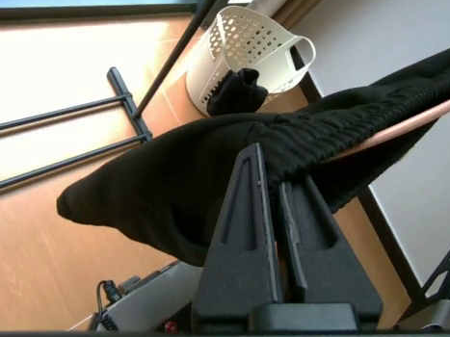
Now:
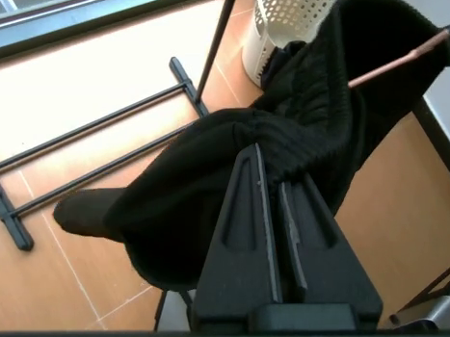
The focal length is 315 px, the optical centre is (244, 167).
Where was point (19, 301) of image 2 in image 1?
out of view
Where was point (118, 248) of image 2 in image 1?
[20, 283]
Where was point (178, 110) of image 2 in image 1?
[114, 124]
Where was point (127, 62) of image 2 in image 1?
[57, 63]
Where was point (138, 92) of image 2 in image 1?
[66, 98]
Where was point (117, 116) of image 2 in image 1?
[37, 122]
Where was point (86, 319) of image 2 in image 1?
out of view
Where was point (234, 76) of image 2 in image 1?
[176, 98]
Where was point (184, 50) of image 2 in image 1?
[125, 63]
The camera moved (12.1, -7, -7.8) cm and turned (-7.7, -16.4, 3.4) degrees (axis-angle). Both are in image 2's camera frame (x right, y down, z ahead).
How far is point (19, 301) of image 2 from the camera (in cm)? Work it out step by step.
Same point in image 1: out of view, so can't triangulate
Depth by eye ~ 104.5 cm
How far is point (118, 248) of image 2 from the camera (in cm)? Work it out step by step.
Same point in image 1: (20, 283)
Lens distortion: too large to triangulate
Depth by eye ~ 116.4 cm
